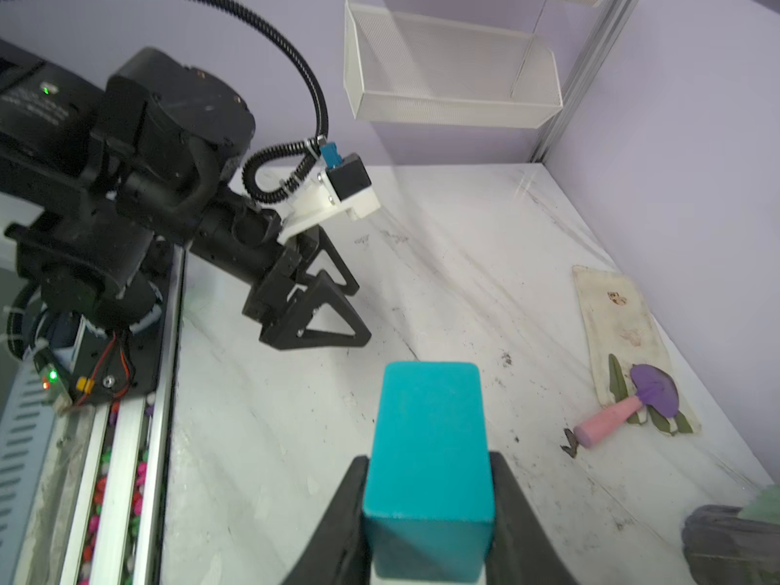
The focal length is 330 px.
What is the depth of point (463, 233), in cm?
58.6
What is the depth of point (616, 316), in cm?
53.9
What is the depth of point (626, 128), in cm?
61.3
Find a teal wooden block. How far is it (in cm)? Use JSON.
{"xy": [430, 482], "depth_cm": 7.7}
